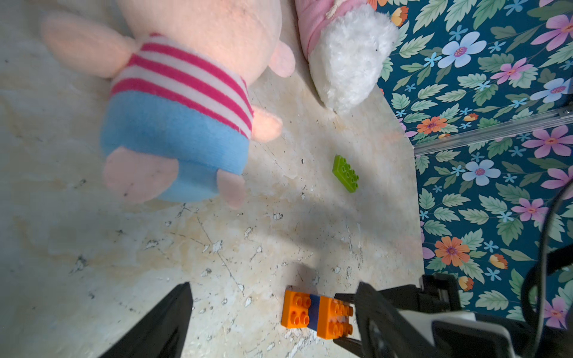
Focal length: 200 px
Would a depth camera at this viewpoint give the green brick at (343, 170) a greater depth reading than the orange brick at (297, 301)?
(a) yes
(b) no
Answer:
a
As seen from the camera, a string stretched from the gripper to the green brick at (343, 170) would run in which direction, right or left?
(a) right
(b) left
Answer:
a
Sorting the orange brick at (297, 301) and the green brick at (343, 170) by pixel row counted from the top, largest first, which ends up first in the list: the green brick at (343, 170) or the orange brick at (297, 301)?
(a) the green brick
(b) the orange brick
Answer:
b
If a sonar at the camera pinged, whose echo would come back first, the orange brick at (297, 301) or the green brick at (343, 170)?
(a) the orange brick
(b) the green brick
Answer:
a
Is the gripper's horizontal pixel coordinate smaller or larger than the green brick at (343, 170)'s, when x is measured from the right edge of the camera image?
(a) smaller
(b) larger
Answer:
b
